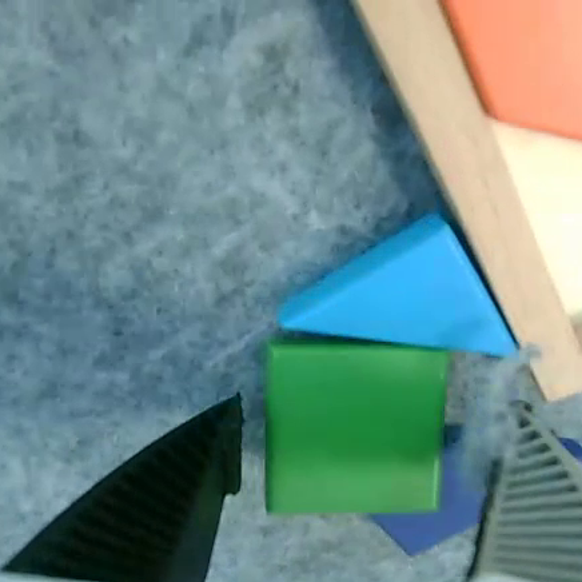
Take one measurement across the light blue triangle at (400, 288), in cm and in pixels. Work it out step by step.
Actual size ≈ 2.2 cm
Opposite edges: (395, 342), (408, 226)
Size in pixels = sqrt((408 - 395)^2 + (342 - 226)^2) = 117 px
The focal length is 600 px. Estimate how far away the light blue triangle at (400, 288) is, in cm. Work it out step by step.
Depth = focal length * actual size / size in pixels = 600 * 2.2 / 117 = 11.3 cm
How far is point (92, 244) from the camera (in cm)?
11.1
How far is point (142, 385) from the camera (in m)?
0.130
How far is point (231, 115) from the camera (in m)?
0.099
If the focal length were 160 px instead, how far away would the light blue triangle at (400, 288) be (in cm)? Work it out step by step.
Depth = focal length * actual size / size in pixels = 160 * 2.2 / 117 = 3.0 cm
